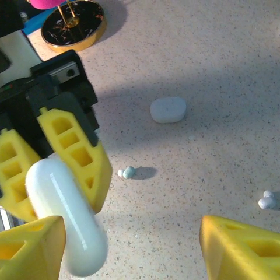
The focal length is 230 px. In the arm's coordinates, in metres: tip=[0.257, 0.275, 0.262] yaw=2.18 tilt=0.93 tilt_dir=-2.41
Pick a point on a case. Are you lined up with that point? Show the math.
Case: pixel (67, 213)
Going straight down, the gripper lands at: (161, 247)
Gap right in the picture ≈ -0.030 m
Gap up in the picture ≈ 0.006 m
Picture right, in the arm's axes = (cos(yaw), sin(yaw)) = (cos(2.18), sin(2.18)) = (-0.572, 0.820)
Picture up, in the arm's axes = (-sin(yaw), cos(yaw)) = (-0.820, -0.572)
Move = gap right × picture right + gap up × picture up = -0.030 × (-0.572, 0.820) + 0.006 × (-0.820, -0.572) = (0.012, -0.028) m
Goal = tip + move = (0.257, 0.275) + (0.012, -0.028) = (0.269, 0.247) m
Distance to move = √(0.012² + (-0.028)²) = 0.030 m
Lined up (within 0.02 m)? 0.030 ≥ 0.02, so no
